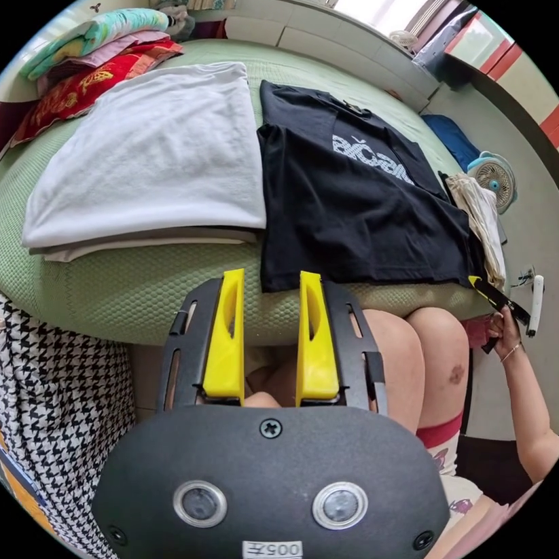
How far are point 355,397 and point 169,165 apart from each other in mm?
247

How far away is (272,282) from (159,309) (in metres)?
0.130

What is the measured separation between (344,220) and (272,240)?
4.61 inches

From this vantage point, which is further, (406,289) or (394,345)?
(406,289)

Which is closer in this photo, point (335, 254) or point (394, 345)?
point (394, 345)

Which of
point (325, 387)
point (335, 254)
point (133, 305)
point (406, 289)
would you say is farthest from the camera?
point (406, 289)

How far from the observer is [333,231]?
0.809ft

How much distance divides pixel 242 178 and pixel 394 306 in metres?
0.288

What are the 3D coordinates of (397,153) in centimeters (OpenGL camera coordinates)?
(32.2, 34.3, -39.5)

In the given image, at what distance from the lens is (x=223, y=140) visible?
18.7 centimetres

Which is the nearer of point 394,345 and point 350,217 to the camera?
point 394,345

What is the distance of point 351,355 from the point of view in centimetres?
7.4

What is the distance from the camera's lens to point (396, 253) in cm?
27.8

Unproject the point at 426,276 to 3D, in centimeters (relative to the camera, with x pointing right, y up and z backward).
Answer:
(26.4, 0.6, -28.3)

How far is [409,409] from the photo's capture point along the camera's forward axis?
15.6cm

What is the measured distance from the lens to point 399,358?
179 millimetres

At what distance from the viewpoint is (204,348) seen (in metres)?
0.073

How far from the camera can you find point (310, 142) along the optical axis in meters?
0.240

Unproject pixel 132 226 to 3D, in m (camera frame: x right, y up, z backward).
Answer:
(-0.138, 0.051, -0.144)

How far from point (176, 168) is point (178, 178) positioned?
0.014 metres

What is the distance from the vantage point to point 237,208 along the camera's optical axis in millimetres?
193

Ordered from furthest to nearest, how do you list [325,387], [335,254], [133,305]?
1. [335,254]
2. [133,305]
3. [325,387]

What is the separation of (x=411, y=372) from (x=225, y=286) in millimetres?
221
